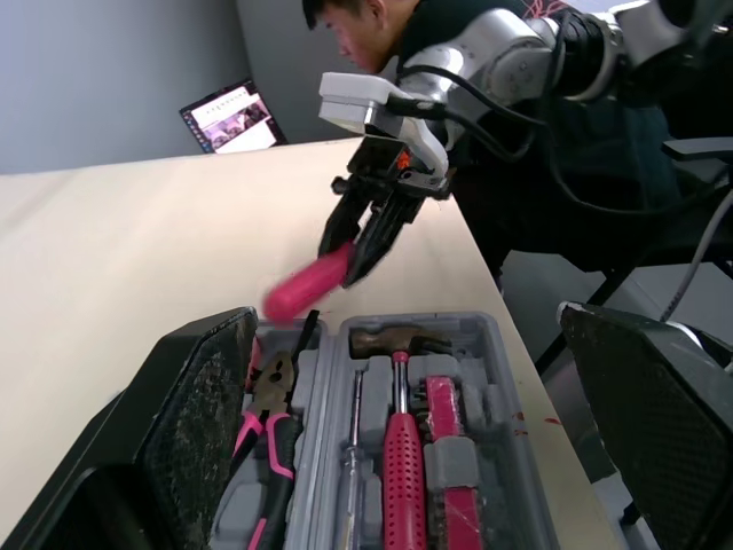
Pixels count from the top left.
The spot at (715, 405) is how far from the camera? around 60 mm
The spot at (698, 438) is how far from the camera? around 61 mm
The spot at (441, 149) is how far from the camera? around 296 mm
